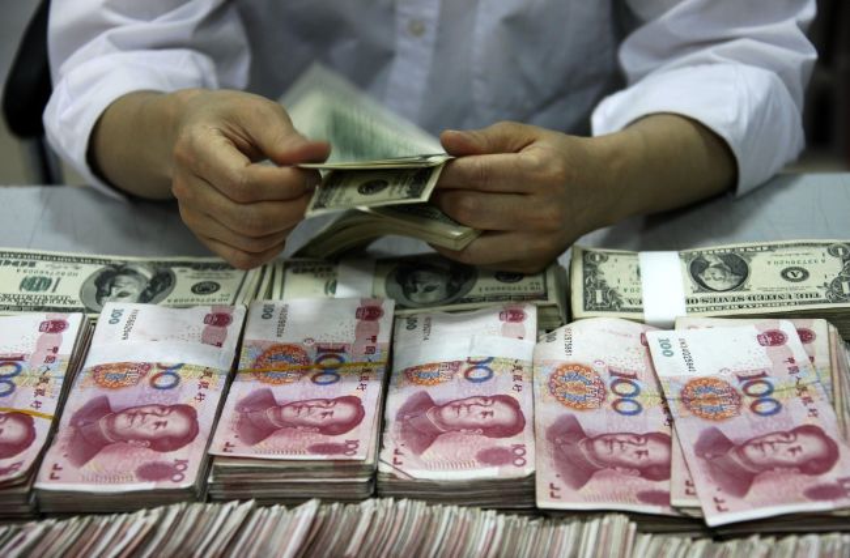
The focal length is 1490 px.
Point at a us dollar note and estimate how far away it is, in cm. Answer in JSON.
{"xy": [373, 188], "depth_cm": 73.4}
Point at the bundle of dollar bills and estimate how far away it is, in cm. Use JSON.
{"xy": [424, 285], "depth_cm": 79.4}
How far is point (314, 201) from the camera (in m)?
0.735
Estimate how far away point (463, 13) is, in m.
0.912
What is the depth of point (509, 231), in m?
0.764
